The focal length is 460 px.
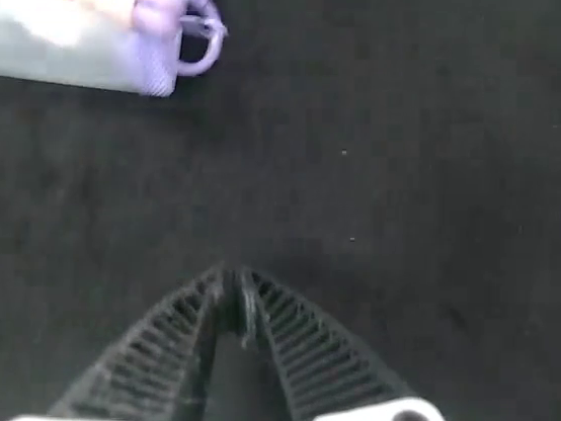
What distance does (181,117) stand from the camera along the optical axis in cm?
17.2

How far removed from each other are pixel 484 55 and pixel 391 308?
0.119 m

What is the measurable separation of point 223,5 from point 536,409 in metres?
0.194

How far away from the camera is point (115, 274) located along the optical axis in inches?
6.06

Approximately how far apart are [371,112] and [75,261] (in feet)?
0.409

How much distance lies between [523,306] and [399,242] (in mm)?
52

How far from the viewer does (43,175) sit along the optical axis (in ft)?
0.520

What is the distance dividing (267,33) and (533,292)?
5.71 inches

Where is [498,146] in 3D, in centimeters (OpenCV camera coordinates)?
(8.9, -2.6, 19.1)

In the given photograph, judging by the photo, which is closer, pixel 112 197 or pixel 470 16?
pixel 112 197

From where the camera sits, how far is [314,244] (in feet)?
0.552

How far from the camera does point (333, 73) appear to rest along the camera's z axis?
18.8cm

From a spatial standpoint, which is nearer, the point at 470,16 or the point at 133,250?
the point at 133,250

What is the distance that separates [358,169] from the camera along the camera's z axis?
17.9cm

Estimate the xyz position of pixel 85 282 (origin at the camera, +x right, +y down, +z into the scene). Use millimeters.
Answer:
(-66, 24, 152)

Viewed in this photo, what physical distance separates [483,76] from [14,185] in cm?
19.0

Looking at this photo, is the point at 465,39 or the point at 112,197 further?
the point at 465,39

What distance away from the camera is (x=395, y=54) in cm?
19.5

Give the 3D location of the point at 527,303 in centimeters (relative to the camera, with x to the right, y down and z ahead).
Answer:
(9.3, 3.5, 17.6)

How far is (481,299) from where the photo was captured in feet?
0.568

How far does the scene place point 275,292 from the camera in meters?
0.118
